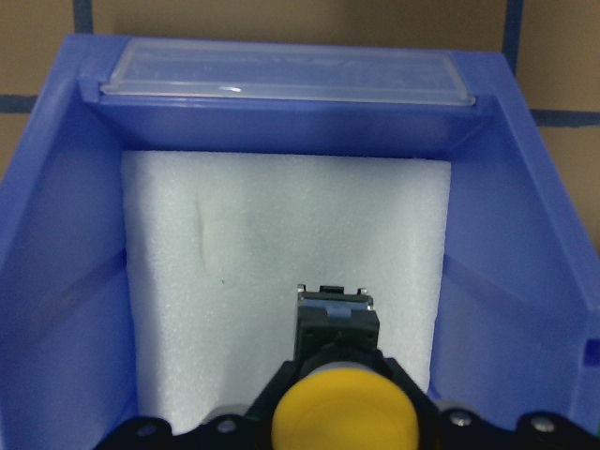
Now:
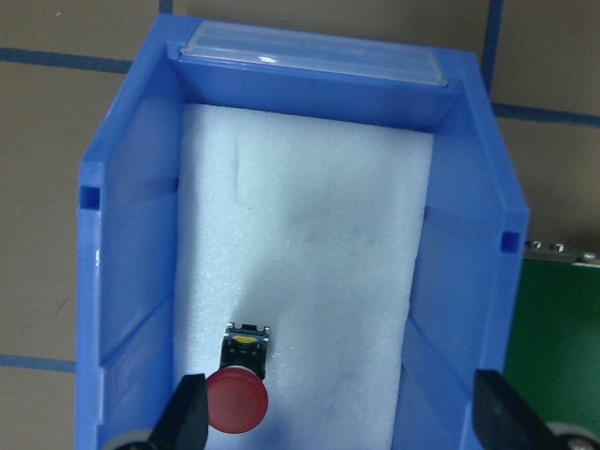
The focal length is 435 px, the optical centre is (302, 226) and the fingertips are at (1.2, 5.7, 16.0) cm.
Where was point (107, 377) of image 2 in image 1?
out of view
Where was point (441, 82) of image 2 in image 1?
[466, 101]
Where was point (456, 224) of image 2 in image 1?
[499, 298]
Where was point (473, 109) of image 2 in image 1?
[519, 141]
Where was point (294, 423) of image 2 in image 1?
out of view
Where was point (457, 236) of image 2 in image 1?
[502, 315]
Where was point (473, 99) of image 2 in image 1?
[516, 125]
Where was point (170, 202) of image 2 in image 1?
[118, 284]
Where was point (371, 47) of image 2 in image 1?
[364, 56]
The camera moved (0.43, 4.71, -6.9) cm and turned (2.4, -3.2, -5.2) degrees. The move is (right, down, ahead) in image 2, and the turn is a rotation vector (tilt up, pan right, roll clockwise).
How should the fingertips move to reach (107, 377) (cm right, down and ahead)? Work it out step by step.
Match in image 1: out of view, so can't triangulate
Depth: about 21.5 cm
Right of the camera = (x - centre x) * depth / focal length = (107 - 302) * 21.5 / 435 = -9.6 cm
Down from the camera = (y - centre y) * depth / focal length = (377 - 226) * 21.5 / 435 = 7.5 cm
Offset = (right, down, depth) - fingertips = (-9.6, 7.5, 21.5) - (1.2, 5.7, 16.0) = (-10.8, 1.8, 5.5) cm
Between the fingers? no
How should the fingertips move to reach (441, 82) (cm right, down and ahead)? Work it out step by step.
Match in image 1: (466, 101)
Lens distortion: small
Corrected for the turn = (466, 101) rotated by (-2.4, 3.2, 5.2) degrees = (503, 134)
Shift in x = 503 - 441 = 62 px
Pixels from centre = 503 - 302 = 201 px
Depth = (focal length * move right - pixels from centre * move ahead) / shift = (435 * 0.43 - 201 * (-6.9)) / 62 = (187.05 - (-1386.9)) / 62 = 1573.95 / 62 = 25.4 cm
Right of the camera = (x - centre x) * depth / focal length = (441 - 302) * 25.4 / 435 = 8.1 cm
Down from the camera = (y - centre y) * depth / focal length = (82 - 226) * 25.4 / 435 = -8.4 cm
Offset = (right, down, depth) - fingertips = (8.1, -8.4, 25.4) - (1.2, 5.7, 16.0) = (6.9, -14.1, 9.4) cm
Between the fingers? no
